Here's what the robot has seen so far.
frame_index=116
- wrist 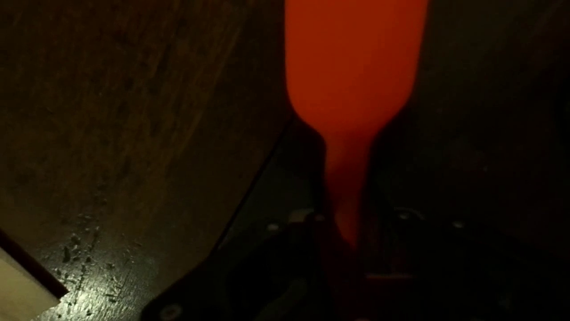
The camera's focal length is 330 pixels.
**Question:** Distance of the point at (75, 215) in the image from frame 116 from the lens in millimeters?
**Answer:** 193 mm

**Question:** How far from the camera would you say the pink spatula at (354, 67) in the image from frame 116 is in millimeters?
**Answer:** 127 mm

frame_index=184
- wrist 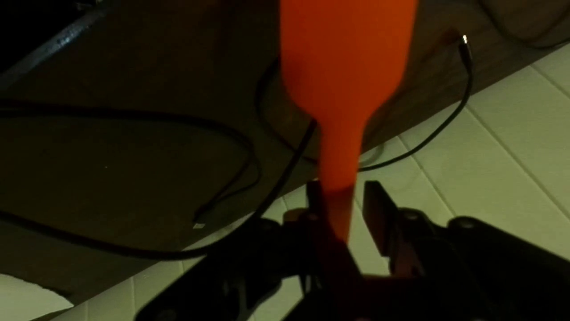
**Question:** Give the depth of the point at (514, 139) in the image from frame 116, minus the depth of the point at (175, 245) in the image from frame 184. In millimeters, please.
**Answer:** -270 mm

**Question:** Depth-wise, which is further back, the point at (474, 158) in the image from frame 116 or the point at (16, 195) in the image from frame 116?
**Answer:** the point at (16, 195) in the image from frame 116

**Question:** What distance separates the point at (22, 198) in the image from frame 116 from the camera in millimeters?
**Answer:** 189 mm

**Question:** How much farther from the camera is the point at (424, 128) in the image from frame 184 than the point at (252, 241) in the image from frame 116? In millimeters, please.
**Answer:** 305 mm

